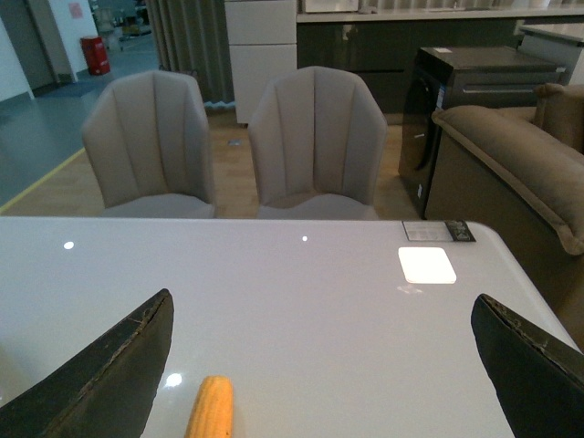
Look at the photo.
In image terms, is the corn cob at 211,408 left of the end effector? Return a boolean.
True

Estimate depth: the corn cob at 211,408. Answer in a sentence.
The distance between the camera and the corn cob at 211,408 comes out to 37.3 centimetres.

